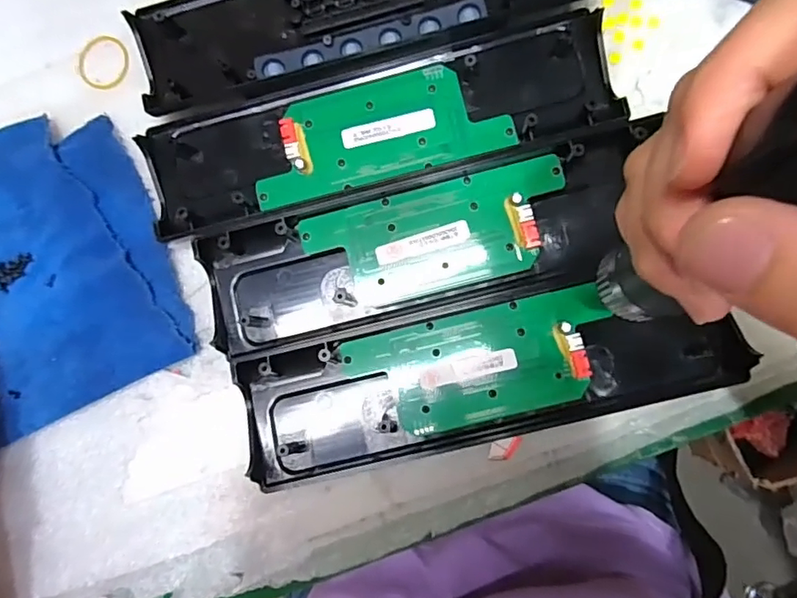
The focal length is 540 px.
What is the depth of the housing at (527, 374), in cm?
27.0
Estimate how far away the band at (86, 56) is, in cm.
30.5
